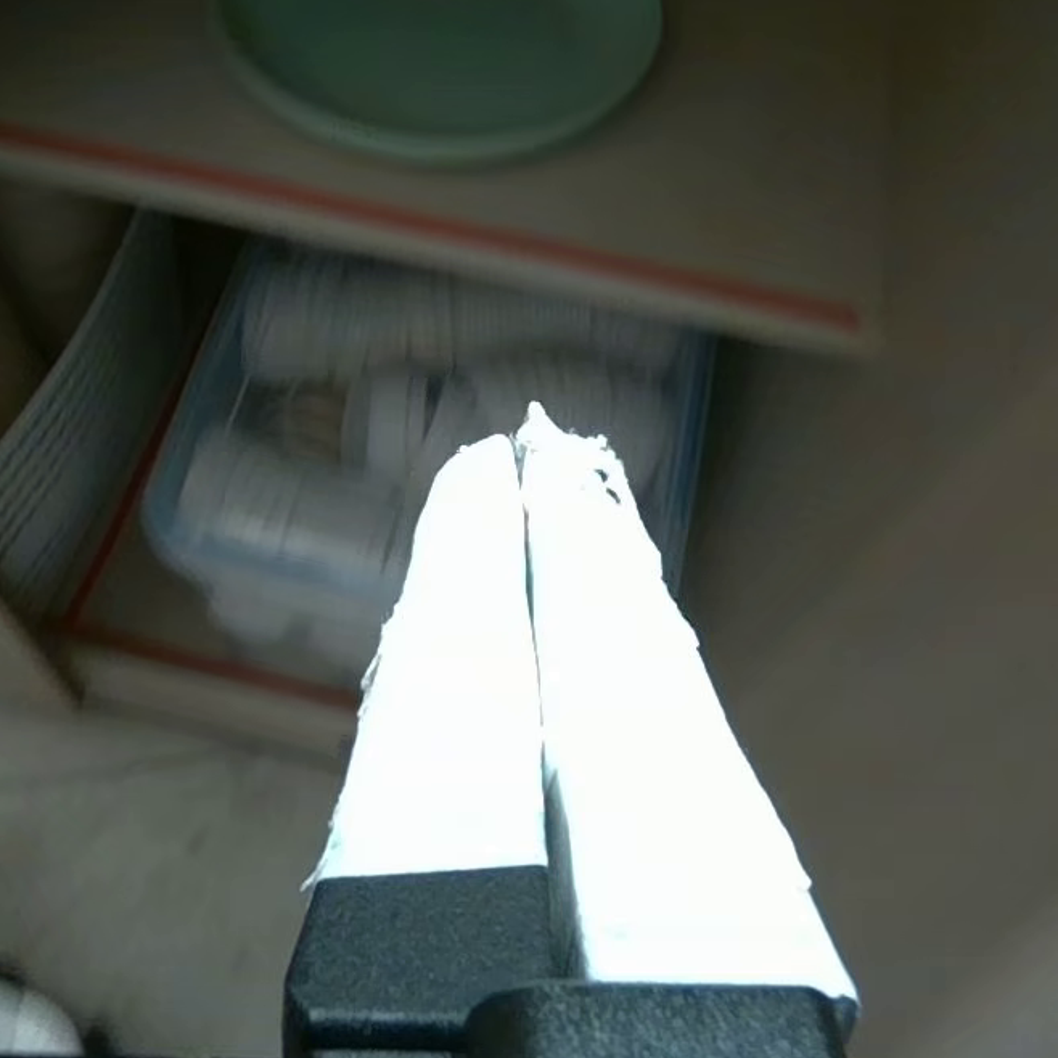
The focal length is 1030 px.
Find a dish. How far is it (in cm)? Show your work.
Pixel: (439, 36)
Edges: (233, 52), (656, 52)
Apparent span = 656 - 233 = 423 px
Real span: about 18.5 cm
Distance from the camera = focal length * real span / apparent span = 1030 * 18.5 / 423 = 45.0 cm
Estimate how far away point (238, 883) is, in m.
0.77
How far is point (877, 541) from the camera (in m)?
0.35
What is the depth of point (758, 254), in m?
0.42
